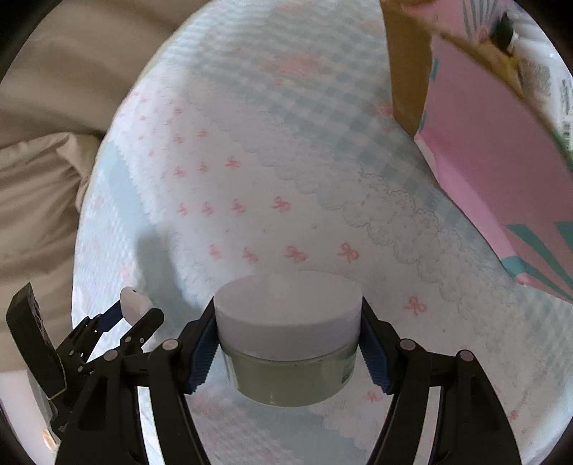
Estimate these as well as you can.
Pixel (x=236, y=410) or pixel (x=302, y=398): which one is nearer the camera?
pixel (x=302, y=398)
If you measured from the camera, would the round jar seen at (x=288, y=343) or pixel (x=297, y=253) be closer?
round jar seen at (x=288, y=343)
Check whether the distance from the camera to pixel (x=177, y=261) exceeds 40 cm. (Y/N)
N
